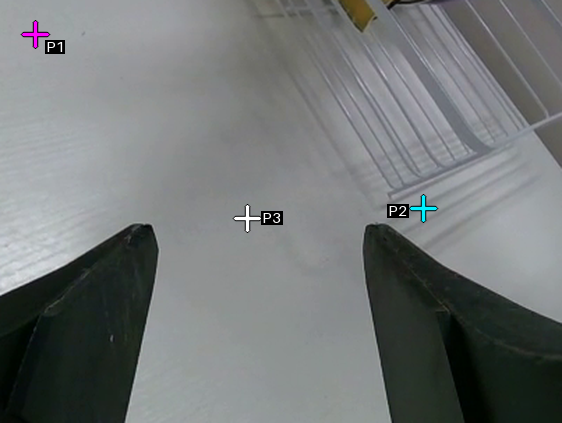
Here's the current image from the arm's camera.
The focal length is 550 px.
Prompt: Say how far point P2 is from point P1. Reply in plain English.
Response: Looks like 349 millimetres.

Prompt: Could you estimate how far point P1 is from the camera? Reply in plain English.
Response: Roughly 361 millimetres.

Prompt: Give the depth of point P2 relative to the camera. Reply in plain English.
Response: Estimated at 501 millimetres.

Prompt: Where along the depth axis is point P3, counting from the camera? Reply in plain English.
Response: Looks like 388 millimetres.

